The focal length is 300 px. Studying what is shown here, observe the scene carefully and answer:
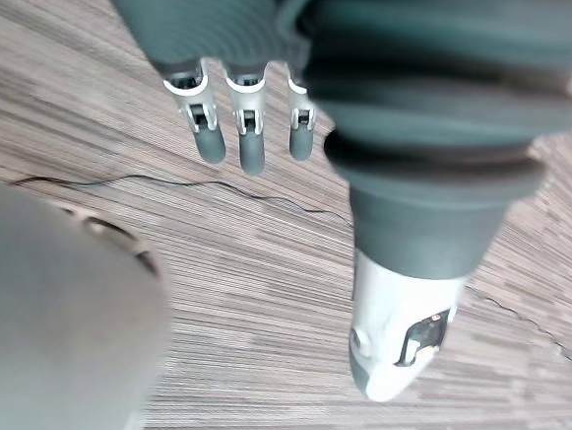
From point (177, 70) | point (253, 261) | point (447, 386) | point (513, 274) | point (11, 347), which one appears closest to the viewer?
point (177, 70)

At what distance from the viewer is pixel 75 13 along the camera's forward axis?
19.99 inches

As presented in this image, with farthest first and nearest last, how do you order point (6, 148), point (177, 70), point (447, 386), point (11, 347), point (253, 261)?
point (447, 386)
point (253, 261)
point (6, 148)
point (11, 347)
point (177, 70)

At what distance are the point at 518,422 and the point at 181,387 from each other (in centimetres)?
129.0

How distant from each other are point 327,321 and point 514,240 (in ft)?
2.783

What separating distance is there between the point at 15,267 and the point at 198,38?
138 millimetres

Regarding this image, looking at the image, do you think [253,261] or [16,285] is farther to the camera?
[253,261]

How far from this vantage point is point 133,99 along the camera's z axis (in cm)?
53.3

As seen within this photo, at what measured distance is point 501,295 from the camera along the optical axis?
103.7cm

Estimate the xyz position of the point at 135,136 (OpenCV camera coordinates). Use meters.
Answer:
(-0.266, -0.138, 0.536)

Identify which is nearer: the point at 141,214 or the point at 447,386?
the point at 141,214

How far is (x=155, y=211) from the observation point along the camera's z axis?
1.787 ft

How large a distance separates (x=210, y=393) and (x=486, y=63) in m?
0.671

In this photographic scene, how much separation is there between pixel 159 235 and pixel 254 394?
0.386m

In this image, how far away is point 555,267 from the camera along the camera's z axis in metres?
1.260

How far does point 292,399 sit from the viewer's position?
2.165ft

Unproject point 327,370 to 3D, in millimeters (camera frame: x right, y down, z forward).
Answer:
(100, 376, 705)

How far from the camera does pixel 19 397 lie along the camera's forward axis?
0.384 ft

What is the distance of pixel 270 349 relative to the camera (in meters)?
0.641

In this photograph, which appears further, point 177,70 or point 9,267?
point 9,267

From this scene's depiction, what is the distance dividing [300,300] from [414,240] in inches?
25.32

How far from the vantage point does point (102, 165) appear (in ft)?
1.705

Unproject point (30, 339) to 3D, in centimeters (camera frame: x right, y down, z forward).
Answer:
(-11.1, 5.4, 12.7)
